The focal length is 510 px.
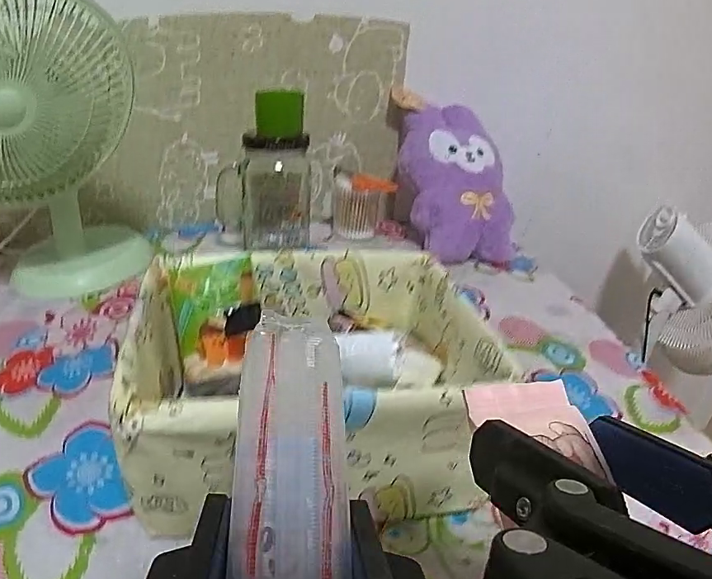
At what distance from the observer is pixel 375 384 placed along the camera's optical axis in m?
0.270

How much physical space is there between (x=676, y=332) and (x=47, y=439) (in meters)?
0.863

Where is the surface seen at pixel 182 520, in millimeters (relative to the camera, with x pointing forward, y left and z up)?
(221, 84, -113)

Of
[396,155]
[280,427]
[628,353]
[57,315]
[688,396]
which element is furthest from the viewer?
[688,396]

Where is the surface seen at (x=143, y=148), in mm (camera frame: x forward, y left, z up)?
(592, 260, 189)

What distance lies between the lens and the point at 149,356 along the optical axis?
25.3 cm

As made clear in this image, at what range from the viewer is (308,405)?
0.363 ft

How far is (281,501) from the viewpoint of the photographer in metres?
0.093

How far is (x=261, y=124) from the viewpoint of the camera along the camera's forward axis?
501mm

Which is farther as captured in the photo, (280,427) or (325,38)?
(325,38)

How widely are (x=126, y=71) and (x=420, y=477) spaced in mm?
388

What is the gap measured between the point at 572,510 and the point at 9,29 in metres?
0.462

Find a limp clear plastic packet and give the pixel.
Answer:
(289,463)

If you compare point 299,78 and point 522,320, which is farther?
point 299,78

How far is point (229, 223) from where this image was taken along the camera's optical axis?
25.89 inches

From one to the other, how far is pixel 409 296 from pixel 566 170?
0.537m

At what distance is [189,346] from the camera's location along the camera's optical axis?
289mm

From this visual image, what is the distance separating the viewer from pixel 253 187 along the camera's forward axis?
51.6 cm
